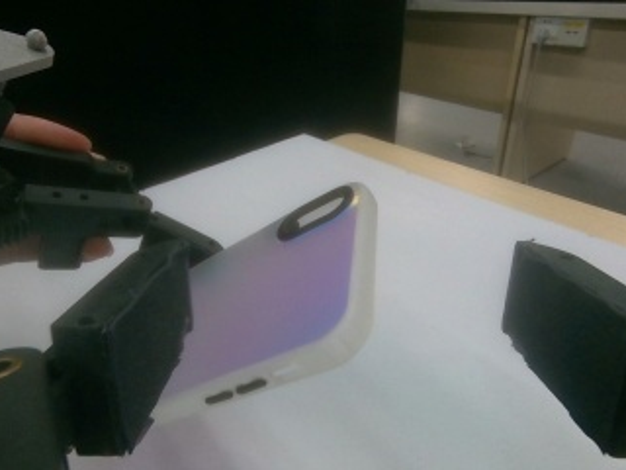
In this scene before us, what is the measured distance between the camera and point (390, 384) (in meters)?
0.25

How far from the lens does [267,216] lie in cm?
42.9

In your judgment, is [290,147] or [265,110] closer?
[290,147]

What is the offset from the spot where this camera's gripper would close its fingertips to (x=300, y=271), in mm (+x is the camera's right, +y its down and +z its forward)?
(-12, 4, 18)

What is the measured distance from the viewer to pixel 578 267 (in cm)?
8.3

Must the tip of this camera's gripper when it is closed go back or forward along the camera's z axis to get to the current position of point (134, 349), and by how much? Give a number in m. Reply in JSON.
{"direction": "back", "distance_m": 0.045}

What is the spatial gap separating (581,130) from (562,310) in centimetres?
168.2

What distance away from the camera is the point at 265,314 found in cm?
12.5

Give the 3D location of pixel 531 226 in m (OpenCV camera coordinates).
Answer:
(0.199, -0.008, 0.387)

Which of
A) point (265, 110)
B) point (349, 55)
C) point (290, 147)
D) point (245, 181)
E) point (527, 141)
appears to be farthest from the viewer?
point (527, 141)

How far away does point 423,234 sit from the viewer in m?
0.39

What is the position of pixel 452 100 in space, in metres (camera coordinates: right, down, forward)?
(0.583, -0.560, 1.774)

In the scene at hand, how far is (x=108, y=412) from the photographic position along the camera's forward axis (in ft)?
0.21

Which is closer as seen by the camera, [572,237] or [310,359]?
[310,359]

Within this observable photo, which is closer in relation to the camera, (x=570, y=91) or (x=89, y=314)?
(x=89, y=314)

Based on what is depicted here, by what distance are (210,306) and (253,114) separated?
43.35 inches

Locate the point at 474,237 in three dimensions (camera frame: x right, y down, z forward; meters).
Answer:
(0.143, 0.003, 0.378)

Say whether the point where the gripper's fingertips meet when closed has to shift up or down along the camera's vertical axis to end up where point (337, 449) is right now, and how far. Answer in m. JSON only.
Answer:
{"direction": "down", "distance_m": 0.105}

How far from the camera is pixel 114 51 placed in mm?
839

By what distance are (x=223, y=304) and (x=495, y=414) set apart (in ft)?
0.56

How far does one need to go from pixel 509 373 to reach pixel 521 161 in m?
1.67

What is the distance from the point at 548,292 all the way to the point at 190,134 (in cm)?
105.1

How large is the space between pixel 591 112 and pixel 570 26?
0.29m

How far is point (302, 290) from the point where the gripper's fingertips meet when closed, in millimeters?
17

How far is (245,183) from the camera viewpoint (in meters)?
0.49

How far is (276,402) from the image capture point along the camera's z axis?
0.25m

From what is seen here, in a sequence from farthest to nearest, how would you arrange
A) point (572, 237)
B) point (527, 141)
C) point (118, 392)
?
1. point (527, 141)
2. point (572, 237)
3. point (118, 392)
